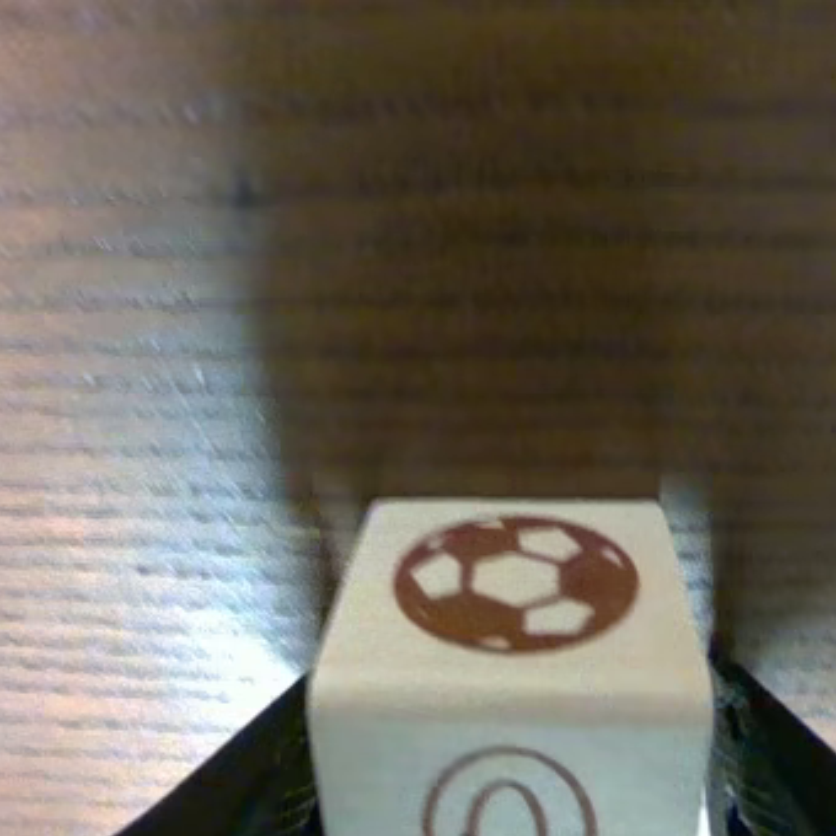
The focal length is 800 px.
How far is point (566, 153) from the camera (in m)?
0.07
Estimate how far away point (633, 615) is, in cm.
6.7
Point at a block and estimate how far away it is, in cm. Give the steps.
Location: (512, 684)
Endpoints: (311, 692), (709, 692)
Span in pixels = 709 - 311 = 398 px
Real span: about 3.0 cm
Distance from the camera = focal length * real span / span in pixels = 800 * 3.0 / 398 = 6.0 cm
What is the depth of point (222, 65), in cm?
6.7
